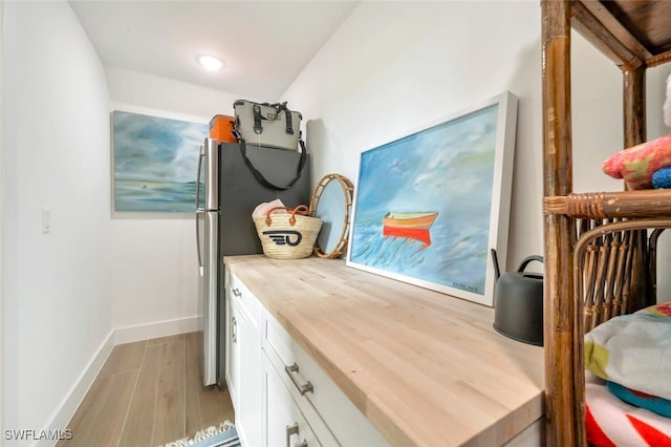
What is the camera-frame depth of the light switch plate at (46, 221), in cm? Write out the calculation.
Edge pixels: (46, 209), (46, 234)
Actual size across the line of sight ≈ 12.2 cm
Apparent size = 234 - 209 = 25 px
Focal length ≈ 270 px
Depth = focal length · actual size / apparent size = 270 · 12.2 / 25 = 131.8 cm
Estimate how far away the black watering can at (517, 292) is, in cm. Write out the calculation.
Edge pixels: (530, 255), (530, 344)
Actual size across the line of sight ≈ 18.6 cm
Apparent size = 344 - 255 = 89 px
Depth = focal length · actual size / apparent size = 270 · 18.6 / 89 = 56.4 cm
